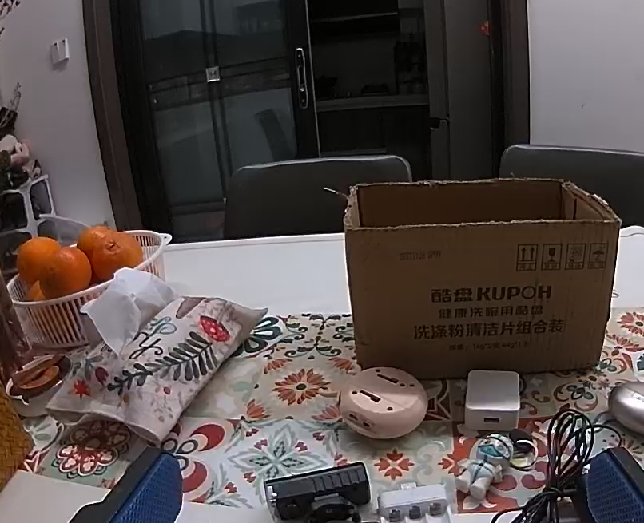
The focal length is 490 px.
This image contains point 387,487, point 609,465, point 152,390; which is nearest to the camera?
point 609,465

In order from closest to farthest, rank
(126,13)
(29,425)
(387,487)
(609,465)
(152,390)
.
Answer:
(609,465) < (387,487) < (152,390) < (29,425) < (126,13)

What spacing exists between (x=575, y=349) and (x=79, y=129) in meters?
1.878

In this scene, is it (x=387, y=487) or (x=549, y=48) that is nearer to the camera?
(x=387, y=487)

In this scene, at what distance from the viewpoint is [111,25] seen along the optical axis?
1.619m

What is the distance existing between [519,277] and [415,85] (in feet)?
5.193

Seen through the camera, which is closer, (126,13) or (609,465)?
(609,465)

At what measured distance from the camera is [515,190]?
48.5 cm

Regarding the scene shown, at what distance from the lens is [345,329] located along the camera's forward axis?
53.3cm

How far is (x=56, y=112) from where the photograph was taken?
5.598 feet

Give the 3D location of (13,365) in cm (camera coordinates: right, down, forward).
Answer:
(-36.8, 10.9, 48.7)

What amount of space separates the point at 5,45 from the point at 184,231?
1188 mm

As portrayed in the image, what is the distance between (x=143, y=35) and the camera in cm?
164.9

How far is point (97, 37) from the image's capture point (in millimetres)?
1574

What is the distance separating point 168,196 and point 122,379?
1609mm

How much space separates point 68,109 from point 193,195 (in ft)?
2.095

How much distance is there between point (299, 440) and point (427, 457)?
10.4 centimetres

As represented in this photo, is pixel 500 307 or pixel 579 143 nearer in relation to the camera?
pixel 500 307

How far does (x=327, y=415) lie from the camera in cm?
40.0

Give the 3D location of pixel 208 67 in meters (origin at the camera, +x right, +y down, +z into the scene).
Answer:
(-0.427, -0.710, 1.668)

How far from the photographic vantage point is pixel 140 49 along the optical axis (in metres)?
1.674

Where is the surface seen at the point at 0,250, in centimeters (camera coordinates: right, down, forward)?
(-134.5, -8.2, 173.1)

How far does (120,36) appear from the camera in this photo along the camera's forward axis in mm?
1651
